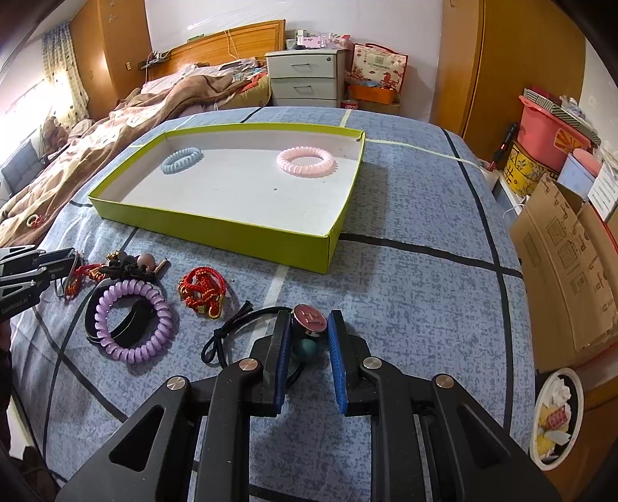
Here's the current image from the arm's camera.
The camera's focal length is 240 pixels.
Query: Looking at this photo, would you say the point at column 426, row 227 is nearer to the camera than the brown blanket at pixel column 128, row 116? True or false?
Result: True.
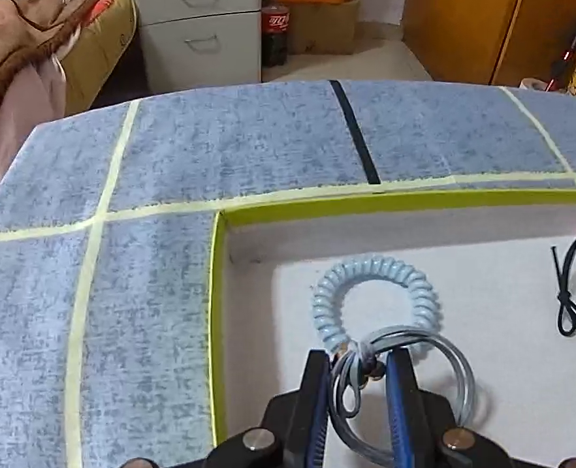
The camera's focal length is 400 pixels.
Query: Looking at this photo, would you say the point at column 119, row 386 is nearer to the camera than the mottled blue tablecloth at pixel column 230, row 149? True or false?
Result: True.
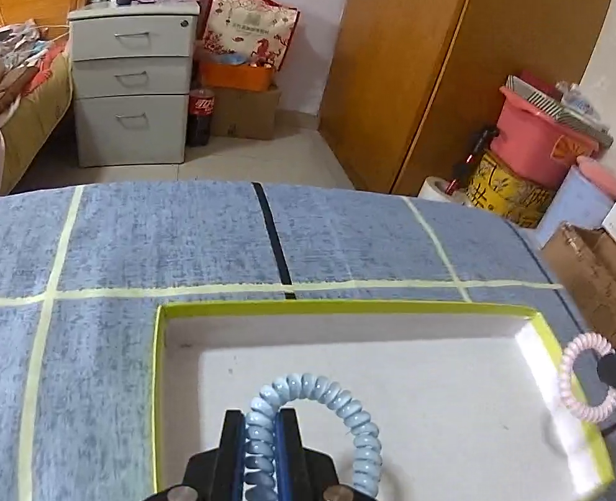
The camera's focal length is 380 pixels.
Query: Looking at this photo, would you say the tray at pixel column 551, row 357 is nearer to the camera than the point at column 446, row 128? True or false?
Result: True.
